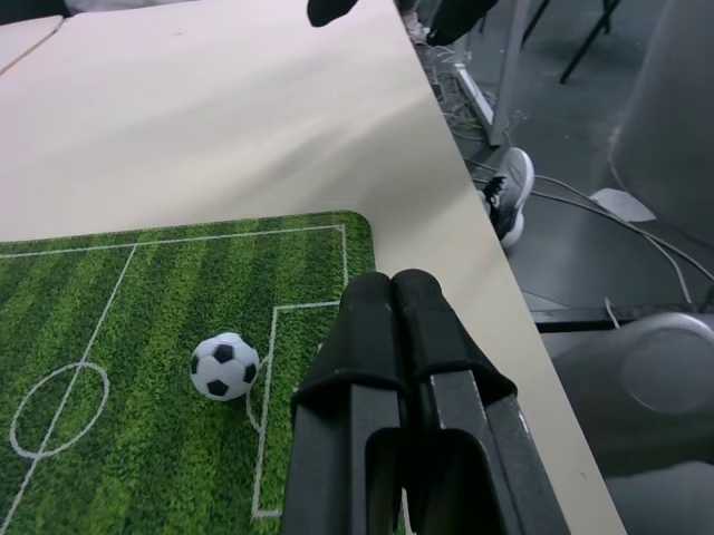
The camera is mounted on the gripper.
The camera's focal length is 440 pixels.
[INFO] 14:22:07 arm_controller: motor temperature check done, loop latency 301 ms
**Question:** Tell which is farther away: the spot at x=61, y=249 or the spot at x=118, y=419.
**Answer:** The spot at x=61, y=249

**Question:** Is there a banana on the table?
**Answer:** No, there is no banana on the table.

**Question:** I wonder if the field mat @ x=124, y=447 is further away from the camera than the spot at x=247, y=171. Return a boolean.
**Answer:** False

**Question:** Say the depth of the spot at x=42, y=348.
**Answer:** 191 mm

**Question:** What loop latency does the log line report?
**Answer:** The log line reports a loop latency of 301 ms.

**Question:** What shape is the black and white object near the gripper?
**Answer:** It is round like a ball.

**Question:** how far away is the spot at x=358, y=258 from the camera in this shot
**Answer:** 212 mm

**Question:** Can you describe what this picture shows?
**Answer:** A dark gripper reaches over a pale table where a small toy soccer ball sits on a green mat printed like a soccer field, with a shoe and cables visible on the floor beyond.

